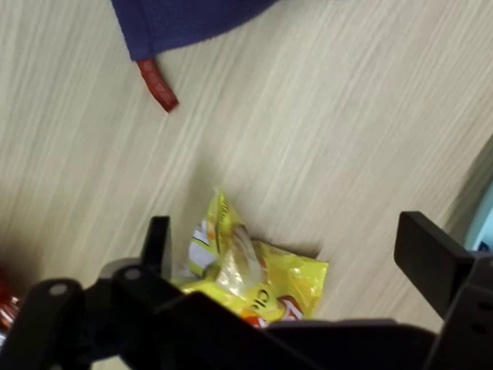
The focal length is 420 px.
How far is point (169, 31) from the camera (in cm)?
29.1
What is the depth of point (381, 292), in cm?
36.8
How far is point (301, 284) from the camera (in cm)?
33.9
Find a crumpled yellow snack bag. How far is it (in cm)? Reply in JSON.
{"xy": [261, 282], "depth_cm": 29.6}
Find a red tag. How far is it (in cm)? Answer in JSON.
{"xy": [158, 85], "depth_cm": 30.2}
